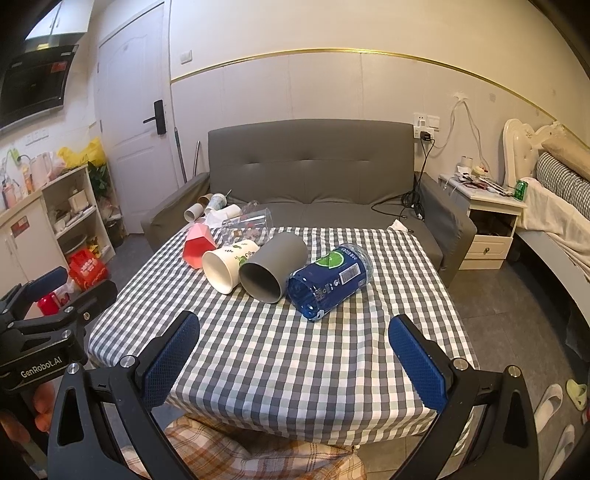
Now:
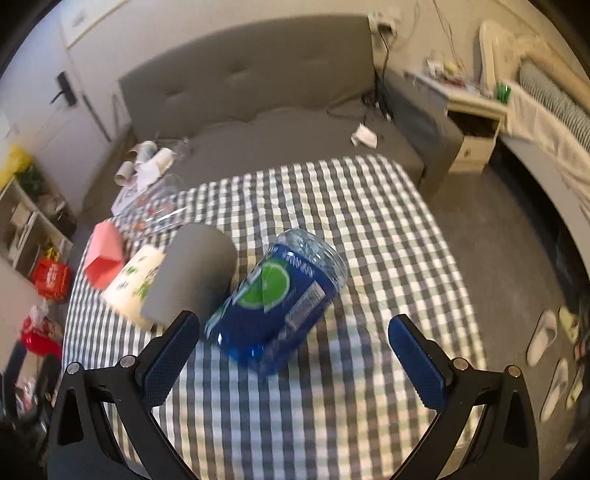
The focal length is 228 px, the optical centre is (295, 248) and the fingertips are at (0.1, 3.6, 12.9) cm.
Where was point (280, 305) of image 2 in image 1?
[337, 267]
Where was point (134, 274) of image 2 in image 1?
[238, 248]
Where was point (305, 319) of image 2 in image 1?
[348, 281]
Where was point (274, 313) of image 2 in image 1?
[333, 270]
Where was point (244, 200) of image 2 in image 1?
[311, 240]
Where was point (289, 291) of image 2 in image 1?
[343, 263]
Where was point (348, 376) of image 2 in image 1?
[368, 343]
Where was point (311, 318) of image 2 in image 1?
[351, 283]
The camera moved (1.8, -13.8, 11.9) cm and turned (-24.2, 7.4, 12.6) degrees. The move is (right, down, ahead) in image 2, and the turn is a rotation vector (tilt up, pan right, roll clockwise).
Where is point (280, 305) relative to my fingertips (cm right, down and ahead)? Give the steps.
Same point in image 1: (337, 267)
Lens distortion: small
With the camera's turn undone = (337, 267) rotated by (24.2, -7.4, -12.6) degrees = (301, 162)
Disparity in y = 162 - 305 = -143 px
Pixels from centre = 162 - 248 = -86 px
Depth = (focal length * move down - pixels from centre * move ahead) / disparity = (228 * (-13.8) - (-86) * 11.9) / (-143) = (-3146.4 - (-1023.4)) / (-143) = -2123 / (-143) = 14.8 cm
Right of the camera = (x - centre x) * depth / focal length = (280 - 295) * 14.8 / 228 = -1.0 cm
Down from the camera = (y - centre y) * depth / focal length = (305 - 248) * 14.8 / 228 = 3.7 cm
Offset = (right, down, depth) - fingertips = (-1.0, 3.7, 14.8) - (0.1, 3.6, 12.9) = (-1.1, 0.1, 1.9) cm
Would the fingertips close on that exact spot? no
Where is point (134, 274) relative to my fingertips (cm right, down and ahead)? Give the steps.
Same point in image 1: (238, 248)
Lens distortion: large, but it has little effect on this depth
With the camera's turn undone = (238, 248) rotated by (24.2, -7.4, -12.6) degrees = (189, 162)
Disparity in y = 162 - 274 = -112 px
Pixels from centre = 162 - 248 = -86 px
Depth = (focal length * move down - pixels from centre * move ahead) / disparity = (228 * (-13.8) - (-86) * 11.9) / (-112) = (-3146.4 - (-1023.4)) / (-112) = -2123 / (-112) = 19.0 cm
Right of the camera: about -16.5 cm
Down from the camera: about 2.7 cm
Offset = (right, down, depth) - fingertips = (-16.5, 2.7, 19.0) - (0.1, 3.6, 12.9) = (-16.6, -0.9, 6.1) cm
Would the fingertips close on that exact spot? no
